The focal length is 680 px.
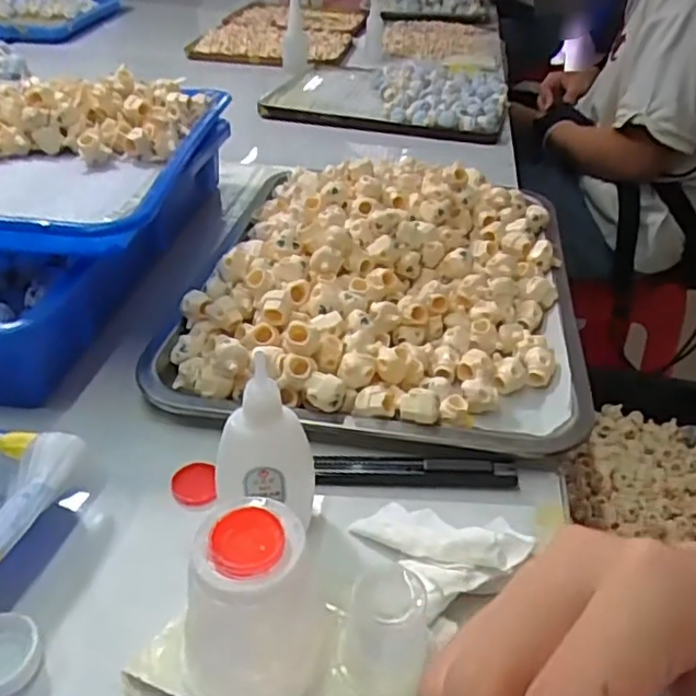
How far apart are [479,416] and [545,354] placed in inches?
2.27

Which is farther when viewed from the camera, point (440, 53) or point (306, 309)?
point (440, 53)

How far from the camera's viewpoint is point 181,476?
350mm

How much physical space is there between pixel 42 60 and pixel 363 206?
0.681m

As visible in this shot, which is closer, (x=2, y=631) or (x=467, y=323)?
(x=2, y=631)

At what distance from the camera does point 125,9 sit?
119.0cm

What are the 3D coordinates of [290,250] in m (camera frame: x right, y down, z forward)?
(-0.039, -0.067, 0.459)

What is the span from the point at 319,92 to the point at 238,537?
0.814 m

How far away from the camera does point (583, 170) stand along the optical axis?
103.2 centimetres

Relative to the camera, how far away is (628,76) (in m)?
0.961

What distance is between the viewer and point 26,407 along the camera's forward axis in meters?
0.388

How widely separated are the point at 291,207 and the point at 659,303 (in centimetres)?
81.2

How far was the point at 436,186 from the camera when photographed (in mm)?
520

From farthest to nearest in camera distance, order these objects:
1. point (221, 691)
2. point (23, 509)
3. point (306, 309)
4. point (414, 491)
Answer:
point (306, 309) > point (414, 491) > point (23, 509) > point (221, 691)

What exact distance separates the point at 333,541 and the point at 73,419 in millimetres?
170

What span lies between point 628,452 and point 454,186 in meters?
0.369

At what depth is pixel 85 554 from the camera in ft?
1.034

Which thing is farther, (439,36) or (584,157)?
(439,36)

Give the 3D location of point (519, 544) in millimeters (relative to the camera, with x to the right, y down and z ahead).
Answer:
(72, 82, 285)

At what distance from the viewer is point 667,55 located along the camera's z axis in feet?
2.839

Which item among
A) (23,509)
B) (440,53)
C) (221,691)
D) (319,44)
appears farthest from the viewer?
(440,53)

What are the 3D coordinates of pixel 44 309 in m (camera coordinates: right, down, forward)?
(-0.168, -0.022, 0.376)

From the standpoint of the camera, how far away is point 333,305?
408mm
